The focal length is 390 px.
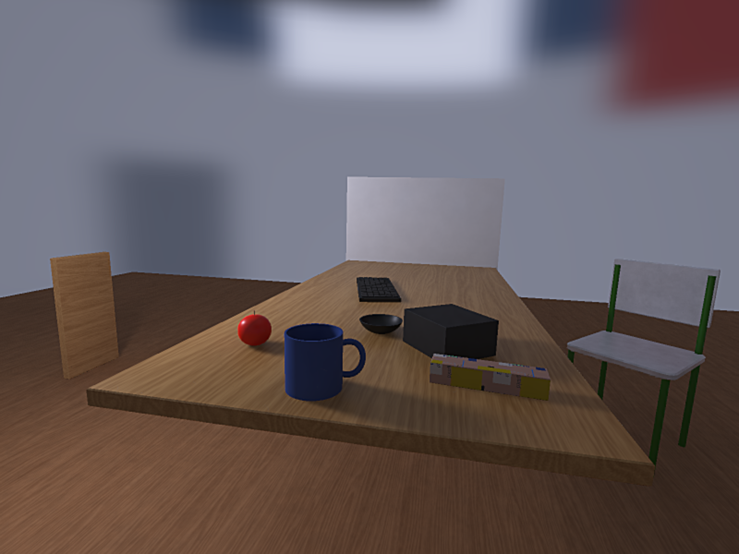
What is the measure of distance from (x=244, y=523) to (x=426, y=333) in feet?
3.512

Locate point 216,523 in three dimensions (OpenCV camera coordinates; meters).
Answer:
(-0.521, 0.842, 1.332)

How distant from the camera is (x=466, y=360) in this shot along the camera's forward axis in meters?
0.658

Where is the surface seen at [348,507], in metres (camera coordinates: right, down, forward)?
(-0.076, 0.838, 1.421)

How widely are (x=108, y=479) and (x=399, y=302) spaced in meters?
1.364

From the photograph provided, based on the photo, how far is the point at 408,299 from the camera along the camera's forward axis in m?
1.251

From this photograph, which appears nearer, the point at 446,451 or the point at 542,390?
the point at 446,451

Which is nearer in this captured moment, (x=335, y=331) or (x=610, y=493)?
(x=335, y=331)

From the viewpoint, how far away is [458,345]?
73.3cm

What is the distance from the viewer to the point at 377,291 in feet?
4.214

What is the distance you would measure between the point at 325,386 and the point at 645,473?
0.414 meters

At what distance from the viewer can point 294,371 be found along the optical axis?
1.904 feet

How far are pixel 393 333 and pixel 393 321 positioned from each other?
46 millimetres

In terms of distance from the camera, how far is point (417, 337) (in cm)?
80.2

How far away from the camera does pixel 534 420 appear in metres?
0.543

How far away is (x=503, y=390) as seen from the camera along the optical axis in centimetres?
61.8
